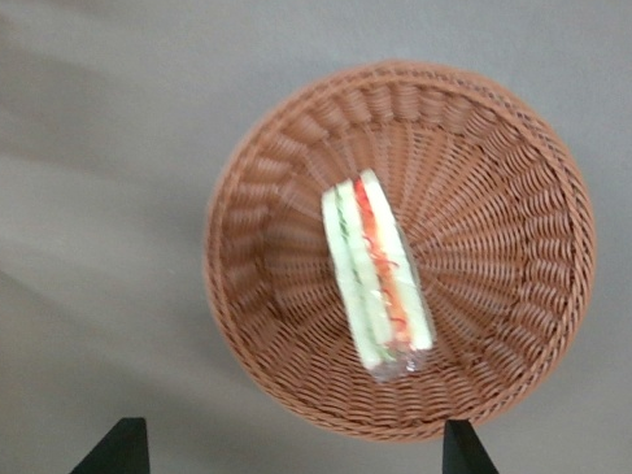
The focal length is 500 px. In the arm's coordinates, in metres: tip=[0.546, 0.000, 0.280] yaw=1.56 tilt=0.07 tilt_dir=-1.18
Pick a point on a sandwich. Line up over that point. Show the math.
Sandwich: pixel (375, 278)
Spot straight below the gripper: (335, 289)
Gap right in the picture ≈ 0.027 m
Gap up in the picture ≈ 0.009 m
Picture right, in the arm's axes = (cos(yaw), sin(yaw)) = (cos(1.56), sin(1.56)) = (0.011, 1.000)
Picture up, in the arm's axes = (-sin(yaw), cos(yaw)) = (-1.000, 0.011)
Move = gap right · picture right + gap up · picture up = 0.027 · (0.011, 1.000) + 0.009 · (-1.000, 0.011) = (-0.009, 0.027) m
New position = tip + move = (0.546, 0.000) + (-0.009, 0.027) = (0.537, 0.027) m
Distance to move = √((-0.009)² + 0.027²) = 0.028 m
Lined up before moving (within 0.02 m)? 0.028 ≥ 0.02, so no
